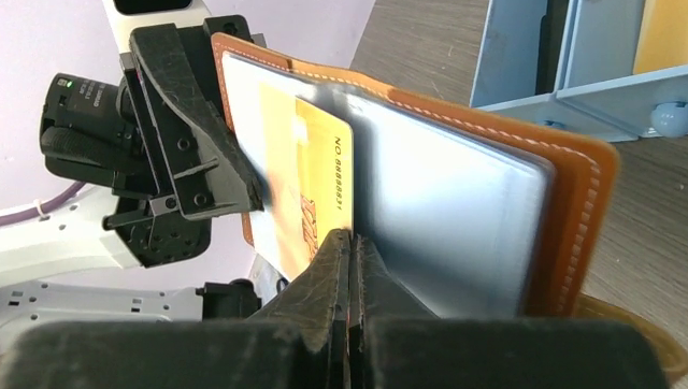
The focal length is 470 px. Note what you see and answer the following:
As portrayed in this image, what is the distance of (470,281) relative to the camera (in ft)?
0.35

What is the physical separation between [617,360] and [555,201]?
5.9 cm

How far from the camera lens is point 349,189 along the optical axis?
12.9 cm

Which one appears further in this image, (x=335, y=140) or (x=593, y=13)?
(x=593, y=13)

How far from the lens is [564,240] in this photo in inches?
3.45

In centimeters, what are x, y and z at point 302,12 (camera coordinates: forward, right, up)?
(70.2, -6.3, 27.7)

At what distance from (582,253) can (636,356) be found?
0.06m

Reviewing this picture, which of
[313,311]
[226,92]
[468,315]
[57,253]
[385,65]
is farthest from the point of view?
[385,65]

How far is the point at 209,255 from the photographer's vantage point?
0.84 metres

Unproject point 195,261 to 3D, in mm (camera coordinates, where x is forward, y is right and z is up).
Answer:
(838, -265, -119)

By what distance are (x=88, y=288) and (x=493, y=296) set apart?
1.600 ft

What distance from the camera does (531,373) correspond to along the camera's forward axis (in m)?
0.03

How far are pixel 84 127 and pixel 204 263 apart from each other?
0.57 meters

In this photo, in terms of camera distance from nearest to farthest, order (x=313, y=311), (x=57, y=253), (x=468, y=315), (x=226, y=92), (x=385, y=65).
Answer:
1. (x=313, y=311)
2. (x=468, y=315)
3. (x=226, y=92)
4. (x=57, y=253)
5. (x=385, y=65)

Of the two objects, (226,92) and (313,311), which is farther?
(226,92)

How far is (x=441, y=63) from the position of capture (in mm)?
476

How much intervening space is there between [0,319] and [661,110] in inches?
20.96

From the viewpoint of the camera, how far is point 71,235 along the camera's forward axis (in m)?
0.36

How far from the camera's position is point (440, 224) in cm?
10.8

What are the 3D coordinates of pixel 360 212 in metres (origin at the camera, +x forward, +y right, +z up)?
(0.135, 0.005, -0.005)

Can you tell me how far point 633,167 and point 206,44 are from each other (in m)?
0.25

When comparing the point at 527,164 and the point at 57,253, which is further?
the point at 57,253

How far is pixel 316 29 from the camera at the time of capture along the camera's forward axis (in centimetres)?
72.0
